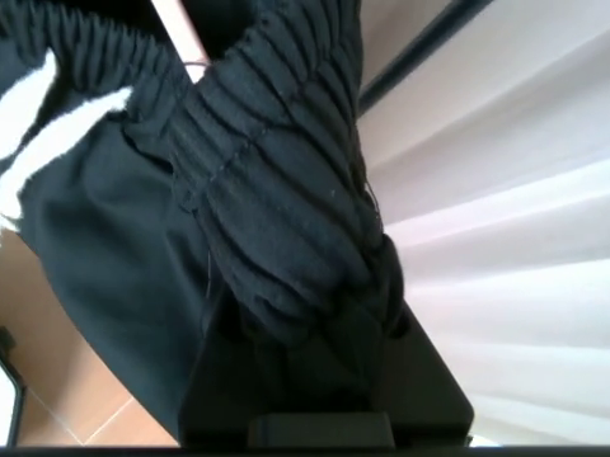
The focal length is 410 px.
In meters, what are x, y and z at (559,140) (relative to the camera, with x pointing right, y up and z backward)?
(0.341, 0.119, -0.580)

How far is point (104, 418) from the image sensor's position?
994 mm

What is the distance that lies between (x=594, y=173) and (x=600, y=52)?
0.150m

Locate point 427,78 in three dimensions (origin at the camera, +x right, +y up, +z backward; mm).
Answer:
(181, 225, -631)

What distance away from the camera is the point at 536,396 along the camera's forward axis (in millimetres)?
1026

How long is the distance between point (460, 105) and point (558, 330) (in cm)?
47.7

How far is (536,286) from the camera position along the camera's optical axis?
78.3cm

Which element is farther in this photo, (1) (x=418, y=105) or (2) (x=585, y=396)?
(2) (x=585, y=396)

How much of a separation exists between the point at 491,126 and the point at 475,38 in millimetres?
171

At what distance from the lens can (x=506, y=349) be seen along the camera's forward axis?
0.992m

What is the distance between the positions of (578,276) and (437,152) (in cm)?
30.6

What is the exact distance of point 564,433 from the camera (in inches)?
41.14

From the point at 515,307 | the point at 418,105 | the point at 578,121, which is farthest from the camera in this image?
the point at 515,307

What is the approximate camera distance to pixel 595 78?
0.525 metres

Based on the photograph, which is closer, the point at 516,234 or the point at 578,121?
the point at 578,121

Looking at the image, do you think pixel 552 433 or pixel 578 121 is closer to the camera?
pixel 578 121

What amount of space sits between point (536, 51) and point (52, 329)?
1155mm

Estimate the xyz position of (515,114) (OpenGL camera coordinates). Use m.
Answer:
(0.308, 0.168, -0.632)

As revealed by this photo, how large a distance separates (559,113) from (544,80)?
52 millimetres

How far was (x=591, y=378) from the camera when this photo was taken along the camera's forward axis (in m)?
0.847

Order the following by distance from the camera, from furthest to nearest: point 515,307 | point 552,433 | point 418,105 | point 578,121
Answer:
point 552,433 → point 515,307 → point 418,105 → point 578,121

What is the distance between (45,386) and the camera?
3.123 feet

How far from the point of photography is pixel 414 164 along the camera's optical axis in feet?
2.781
